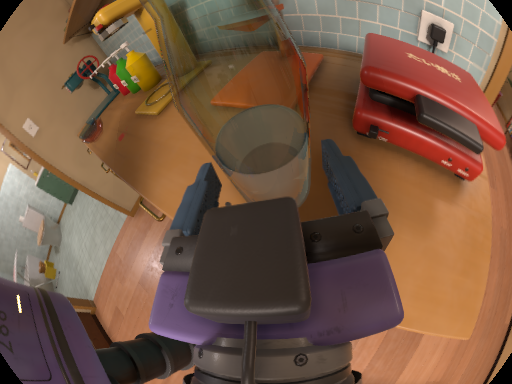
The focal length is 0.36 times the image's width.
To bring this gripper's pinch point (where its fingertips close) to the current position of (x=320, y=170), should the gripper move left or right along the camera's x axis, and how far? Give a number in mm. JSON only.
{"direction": "right", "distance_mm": 70}

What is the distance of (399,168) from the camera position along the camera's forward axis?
0.186 meters

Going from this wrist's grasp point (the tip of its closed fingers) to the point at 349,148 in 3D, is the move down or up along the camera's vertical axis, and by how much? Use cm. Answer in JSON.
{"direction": "up", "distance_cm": 3.4}

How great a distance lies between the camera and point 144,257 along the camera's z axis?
121.2 centimetres

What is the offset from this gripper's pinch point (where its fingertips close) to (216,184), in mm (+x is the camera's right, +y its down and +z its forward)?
(-45, 18, 4)

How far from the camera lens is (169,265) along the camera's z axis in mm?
72

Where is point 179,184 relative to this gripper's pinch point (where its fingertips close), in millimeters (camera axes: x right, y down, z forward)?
(-129, 13, 109)

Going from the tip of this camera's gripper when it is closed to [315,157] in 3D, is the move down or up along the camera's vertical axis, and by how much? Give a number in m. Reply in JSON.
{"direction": "up", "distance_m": 0.020}

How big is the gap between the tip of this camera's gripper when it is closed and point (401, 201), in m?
0.169

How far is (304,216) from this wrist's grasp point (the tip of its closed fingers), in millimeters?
79

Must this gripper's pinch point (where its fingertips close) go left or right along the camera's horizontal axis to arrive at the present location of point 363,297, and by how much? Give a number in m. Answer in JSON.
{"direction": "right", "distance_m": 0.023}

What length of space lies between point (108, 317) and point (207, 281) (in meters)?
2.086

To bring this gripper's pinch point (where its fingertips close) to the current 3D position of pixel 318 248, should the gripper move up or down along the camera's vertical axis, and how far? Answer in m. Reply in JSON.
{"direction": "down", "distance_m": 0.046}

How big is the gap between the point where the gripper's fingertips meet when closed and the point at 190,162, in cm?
17.0

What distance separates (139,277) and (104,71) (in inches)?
62.24

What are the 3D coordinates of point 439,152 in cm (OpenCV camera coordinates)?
(23.1, -5.0, 14.2)

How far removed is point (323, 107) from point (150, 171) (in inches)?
12.80

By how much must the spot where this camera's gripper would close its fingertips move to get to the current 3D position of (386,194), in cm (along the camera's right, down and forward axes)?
(14.6, 2.8, 2.3)

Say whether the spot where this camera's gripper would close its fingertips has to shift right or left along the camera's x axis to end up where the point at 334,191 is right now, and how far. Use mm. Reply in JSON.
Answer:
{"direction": "right", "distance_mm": 47}

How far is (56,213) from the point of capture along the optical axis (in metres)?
1.929
